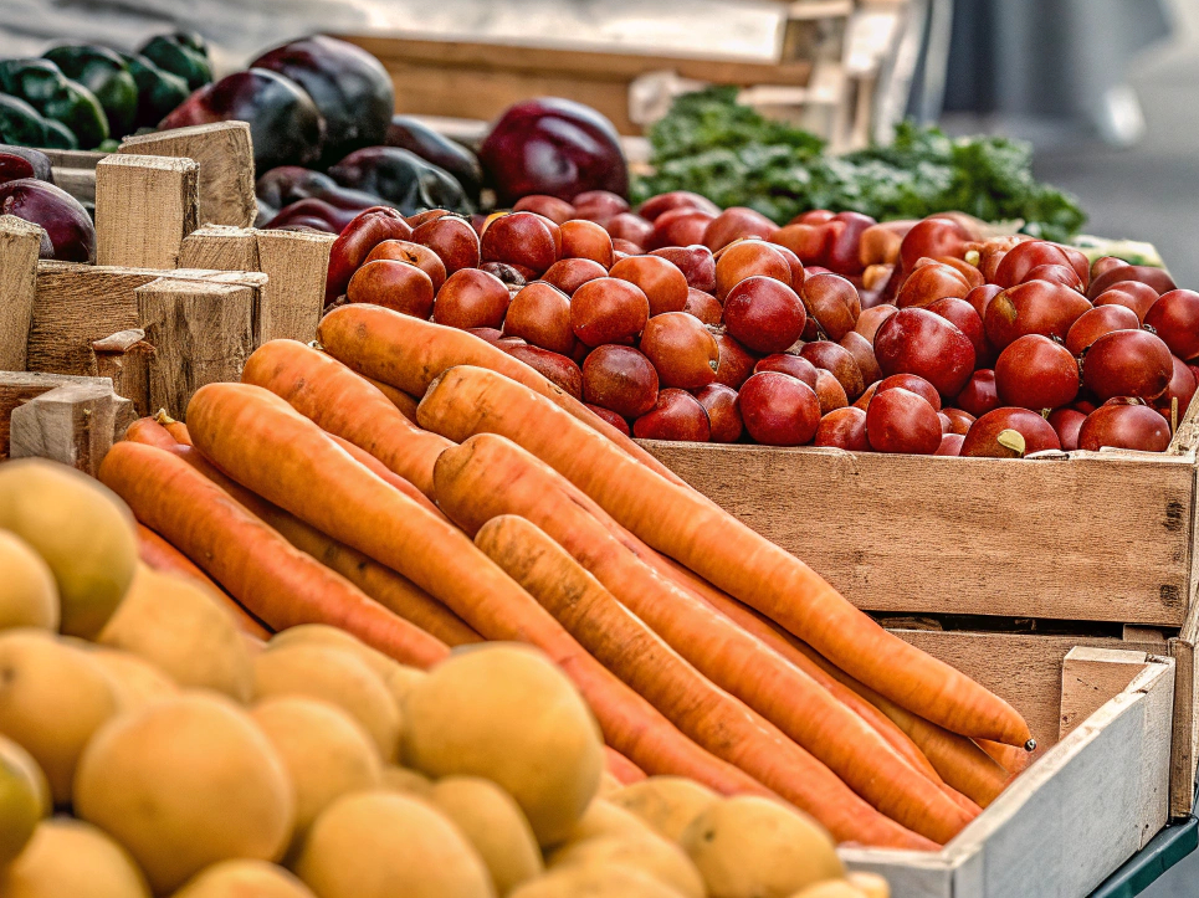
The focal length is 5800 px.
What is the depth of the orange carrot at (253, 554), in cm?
245.3
